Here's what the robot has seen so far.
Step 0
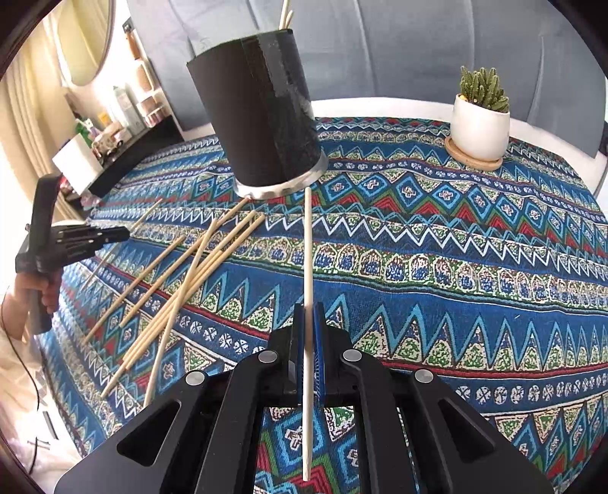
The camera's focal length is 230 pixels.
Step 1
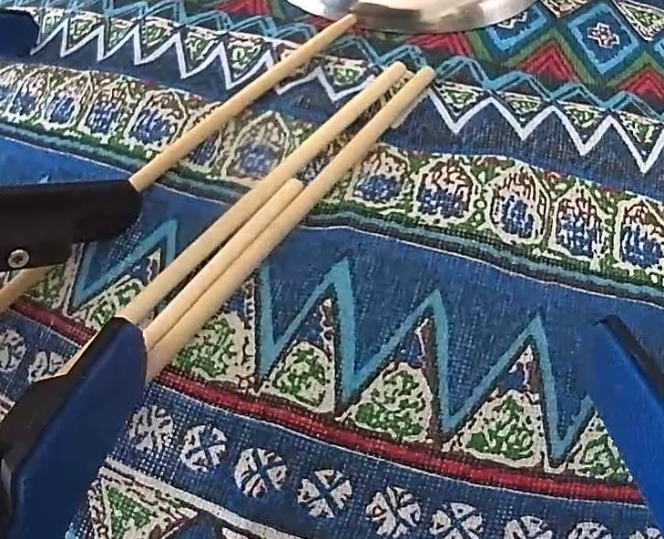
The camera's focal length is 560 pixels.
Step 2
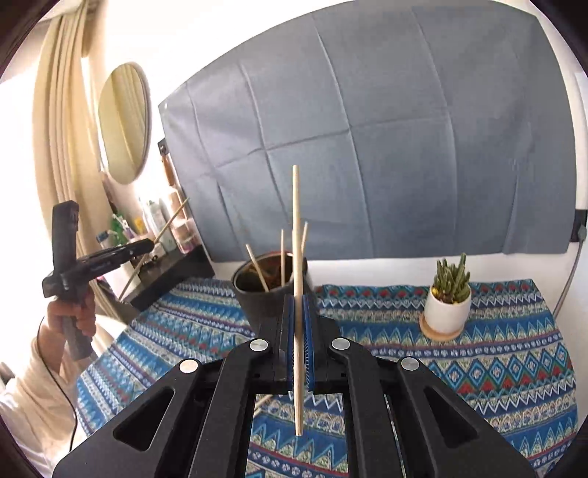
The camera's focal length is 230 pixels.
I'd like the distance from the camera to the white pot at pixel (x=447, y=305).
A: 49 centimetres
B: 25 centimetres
B
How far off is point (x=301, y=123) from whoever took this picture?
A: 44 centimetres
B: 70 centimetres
A
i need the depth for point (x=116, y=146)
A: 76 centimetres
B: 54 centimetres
A
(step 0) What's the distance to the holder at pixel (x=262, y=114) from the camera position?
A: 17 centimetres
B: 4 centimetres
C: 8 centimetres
A
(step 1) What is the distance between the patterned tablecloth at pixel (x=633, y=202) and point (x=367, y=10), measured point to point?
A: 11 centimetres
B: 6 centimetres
A
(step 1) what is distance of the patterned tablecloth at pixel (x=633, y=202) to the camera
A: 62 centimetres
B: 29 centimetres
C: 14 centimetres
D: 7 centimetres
C
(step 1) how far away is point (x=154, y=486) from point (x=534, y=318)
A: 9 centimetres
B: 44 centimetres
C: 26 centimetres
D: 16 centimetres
A
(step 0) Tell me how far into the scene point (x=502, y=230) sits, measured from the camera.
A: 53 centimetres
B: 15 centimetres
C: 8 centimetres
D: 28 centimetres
B
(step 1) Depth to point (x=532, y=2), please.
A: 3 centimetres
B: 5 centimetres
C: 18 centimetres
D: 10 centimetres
C
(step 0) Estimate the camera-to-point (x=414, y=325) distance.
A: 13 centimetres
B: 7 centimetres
A
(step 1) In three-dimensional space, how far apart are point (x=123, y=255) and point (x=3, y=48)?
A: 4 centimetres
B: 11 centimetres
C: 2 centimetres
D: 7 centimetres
B
